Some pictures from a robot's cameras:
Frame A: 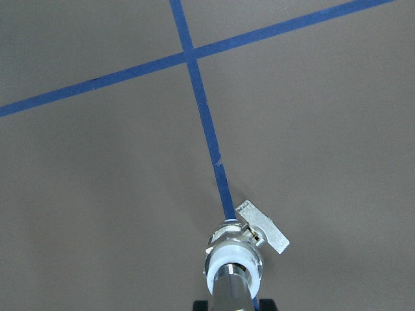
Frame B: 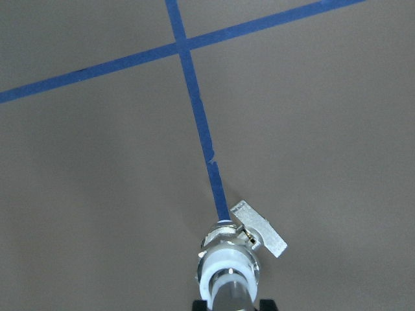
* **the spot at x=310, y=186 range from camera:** 261 mm.
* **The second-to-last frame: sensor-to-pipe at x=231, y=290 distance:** 164 mm.
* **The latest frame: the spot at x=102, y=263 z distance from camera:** 278 mm.
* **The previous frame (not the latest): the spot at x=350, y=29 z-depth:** 266 mm.
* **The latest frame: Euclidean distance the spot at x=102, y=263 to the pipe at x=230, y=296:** 166 mm.
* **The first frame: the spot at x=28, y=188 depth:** 302 mm.
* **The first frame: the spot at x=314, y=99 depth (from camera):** 271 mm.
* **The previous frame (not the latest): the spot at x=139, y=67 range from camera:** 286 mm.
